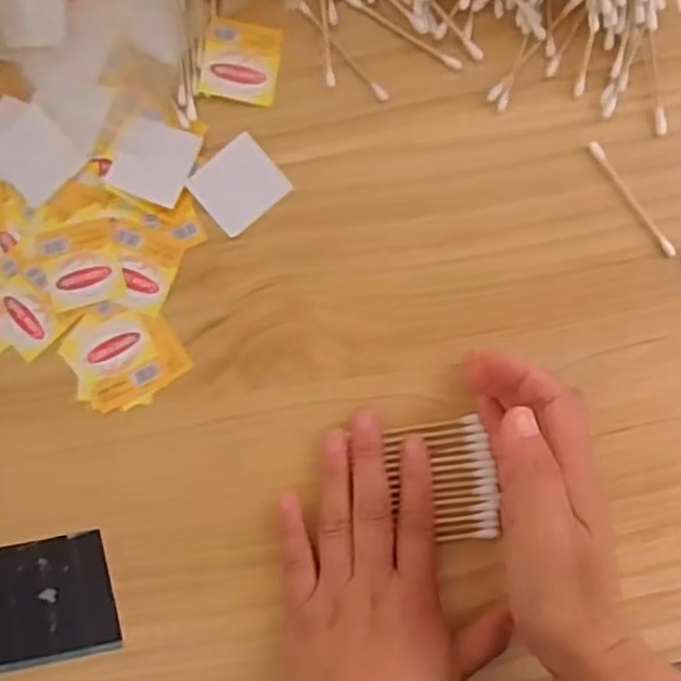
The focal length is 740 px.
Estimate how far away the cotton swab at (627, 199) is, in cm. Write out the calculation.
Edge pixels: (589, 142), (675, 260)
Real span ≈ 7.5 cm
Span in the image = sqrt((675 - 589)^2 + (260 - 142)^2) = 146 px
Depth = focal length * real span / span in the image = 740 * 7.5 / 146 = 38.0 cm
